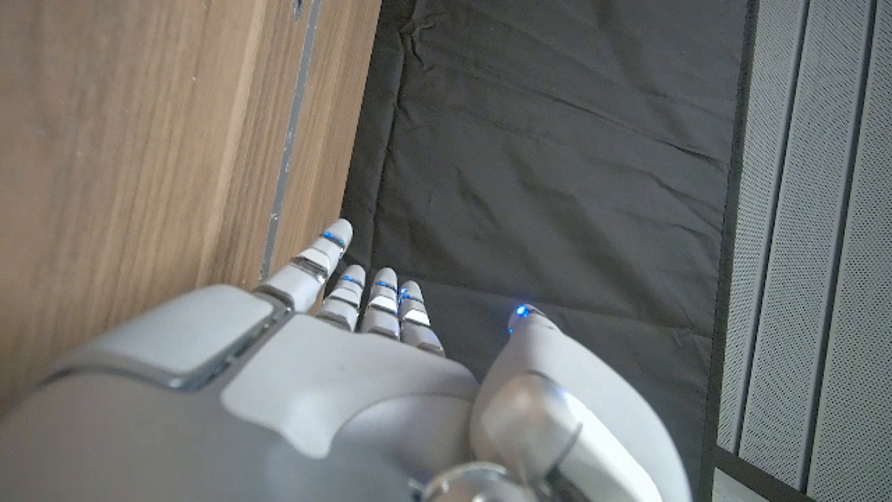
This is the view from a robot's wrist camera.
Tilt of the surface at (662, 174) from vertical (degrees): 2°
